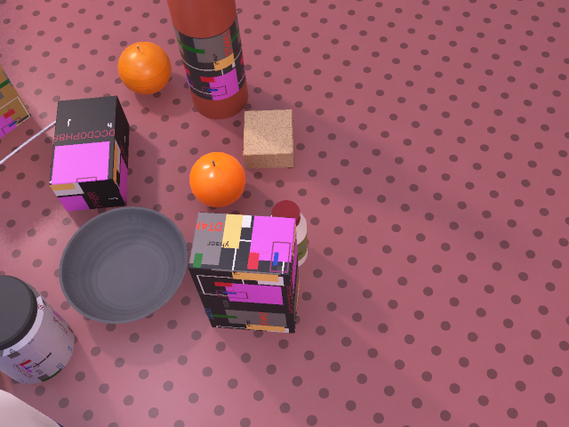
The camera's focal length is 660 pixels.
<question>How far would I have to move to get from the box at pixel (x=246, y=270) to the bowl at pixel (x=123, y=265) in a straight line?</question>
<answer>238 millimeters</answer>
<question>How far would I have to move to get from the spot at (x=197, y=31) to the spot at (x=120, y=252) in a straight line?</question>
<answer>271 millimeters</answer>
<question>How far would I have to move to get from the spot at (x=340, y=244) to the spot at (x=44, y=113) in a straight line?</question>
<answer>443 millimeters</answer>
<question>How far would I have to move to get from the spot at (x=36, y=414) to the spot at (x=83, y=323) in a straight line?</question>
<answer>264 millimeters</answer>
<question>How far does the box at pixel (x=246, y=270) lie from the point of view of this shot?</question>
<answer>595 millimeters</answer>
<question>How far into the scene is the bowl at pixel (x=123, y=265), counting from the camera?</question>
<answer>775 millimeters</answer>
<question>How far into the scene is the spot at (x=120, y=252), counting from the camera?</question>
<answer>784 millimeters</answer>
